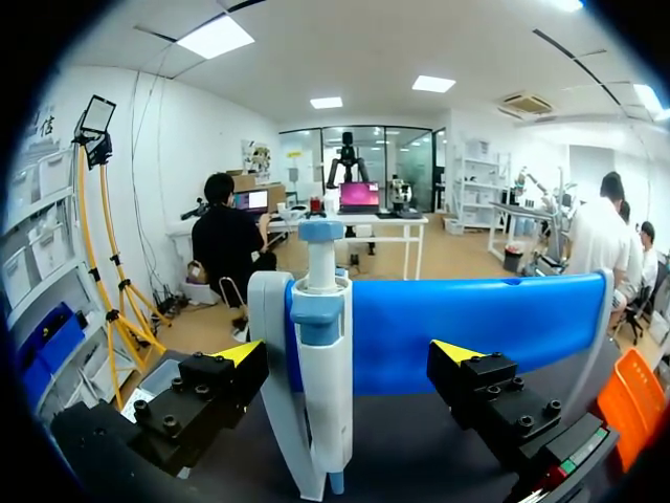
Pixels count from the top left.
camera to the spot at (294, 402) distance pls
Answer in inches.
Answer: 4.6 inches
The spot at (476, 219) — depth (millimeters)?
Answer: 3827 millimeters
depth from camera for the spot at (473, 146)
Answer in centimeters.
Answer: 338.8 centimeters
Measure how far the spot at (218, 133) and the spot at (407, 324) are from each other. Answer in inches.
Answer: 146.2 inches
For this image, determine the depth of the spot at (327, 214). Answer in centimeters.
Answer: 171.4 centimeters
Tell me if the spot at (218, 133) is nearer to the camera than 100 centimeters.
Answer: no
